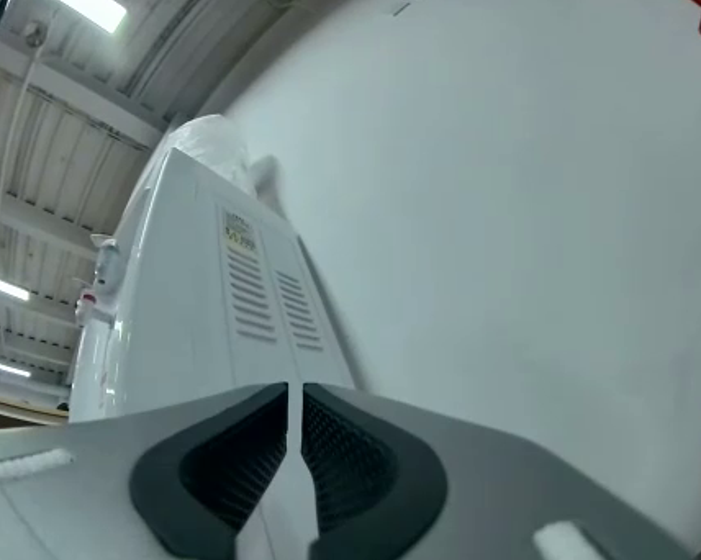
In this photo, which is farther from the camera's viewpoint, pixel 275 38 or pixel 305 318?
pixel 275 38

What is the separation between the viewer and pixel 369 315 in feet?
1.164

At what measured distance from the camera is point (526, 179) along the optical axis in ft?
0.966

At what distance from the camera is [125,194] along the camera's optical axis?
1.710 metres

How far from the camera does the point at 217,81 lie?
1.463m

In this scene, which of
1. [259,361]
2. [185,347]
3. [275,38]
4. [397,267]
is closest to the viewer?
[185,347]

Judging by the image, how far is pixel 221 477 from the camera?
6.1 cm

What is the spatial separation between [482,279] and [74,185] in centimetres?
303.9

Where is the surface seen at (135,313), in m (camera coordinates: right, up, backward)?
(-0.136, -0.024, -0.122)

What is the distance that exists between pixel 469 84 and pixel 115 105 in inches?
82.57

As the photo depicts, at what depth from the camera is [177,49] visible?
1.144 metres

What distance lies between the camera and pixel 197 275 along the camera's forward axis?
7.58 inches

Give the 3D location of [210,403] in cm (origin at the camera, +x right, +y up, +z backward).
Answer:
(-4.9, -4.7, -7.6)

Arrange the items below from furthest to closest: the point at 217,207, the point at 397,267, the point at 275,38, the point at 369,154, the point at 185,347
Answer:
the point at 275,38 → the point at 369,154 → the point at 397,267 → the point at 217,207 → the point at 185,347

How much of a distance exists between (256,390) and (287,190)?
0.552 metres

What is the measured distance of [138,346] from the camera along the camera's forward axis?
11.3 centimetres

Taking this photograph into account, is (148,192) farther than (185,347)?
Yes

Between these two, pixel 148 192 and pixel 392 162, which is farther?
pixel 392 162

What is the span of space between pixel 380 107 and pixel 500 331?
504 mm

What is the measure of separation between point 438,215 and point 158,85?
234.1 cm

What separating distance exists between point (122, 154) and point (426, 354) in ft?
8.695

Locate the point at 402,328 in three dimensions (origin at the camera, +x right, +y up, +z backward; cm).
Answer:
(6.8, -6.3, -32.6)

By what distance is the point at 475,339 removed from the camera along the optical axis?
0.911 ft
